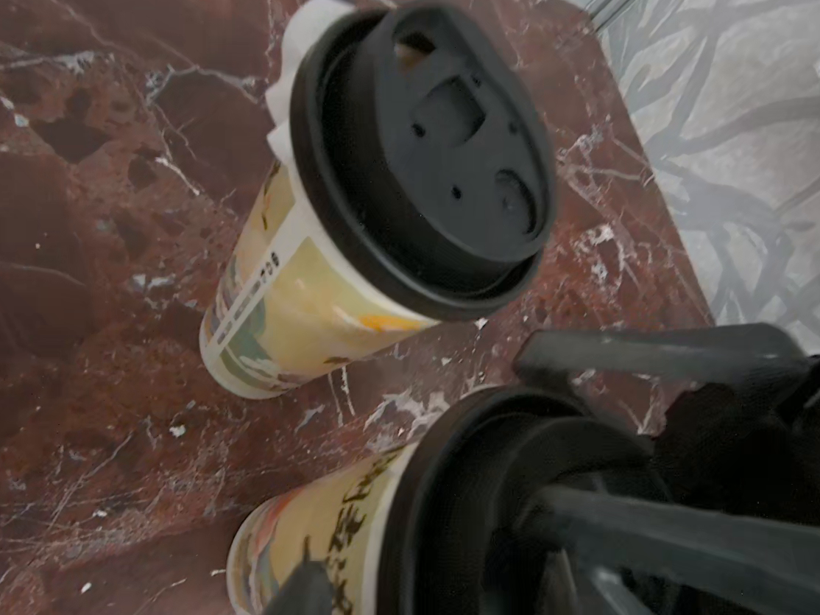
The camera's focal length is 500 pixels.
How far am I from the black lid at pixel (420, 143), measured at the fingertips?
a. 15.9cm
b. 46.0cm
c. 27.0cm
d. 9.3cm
d

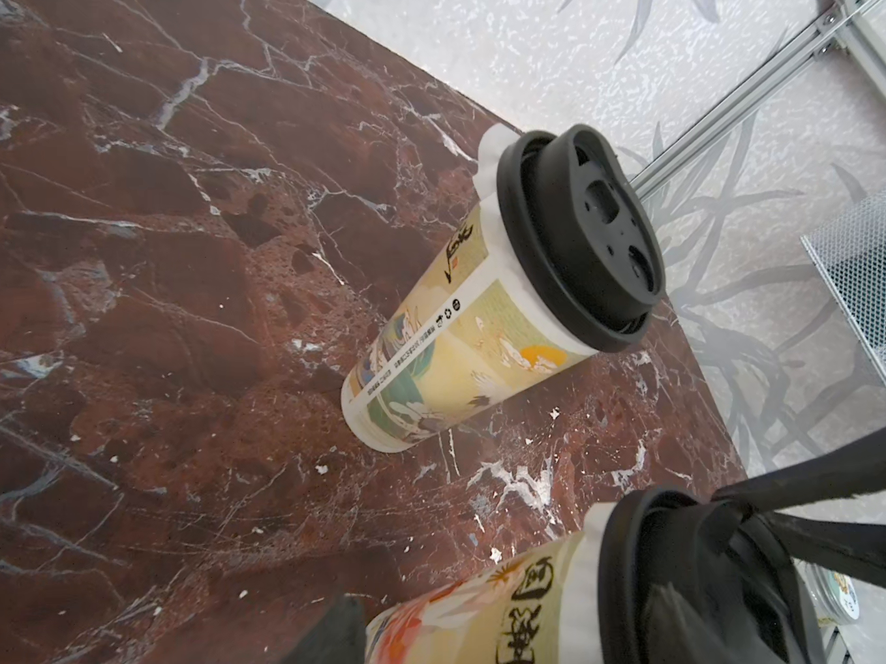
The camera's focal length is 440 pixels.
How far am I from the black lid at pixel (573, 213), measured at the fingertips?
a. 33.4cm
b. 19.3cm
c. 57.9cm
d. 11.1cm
d

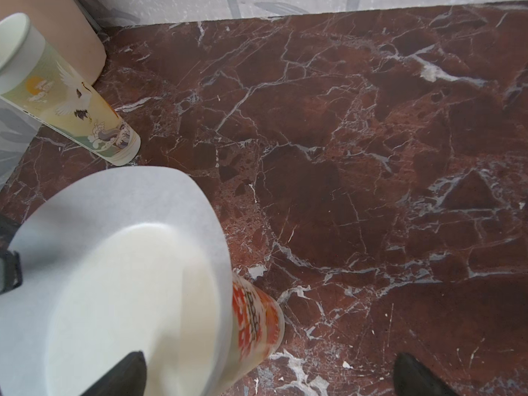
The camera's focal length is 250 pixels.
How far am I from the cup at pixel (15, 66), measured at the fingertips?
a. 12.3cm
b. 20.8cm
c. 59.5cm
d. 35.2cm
d

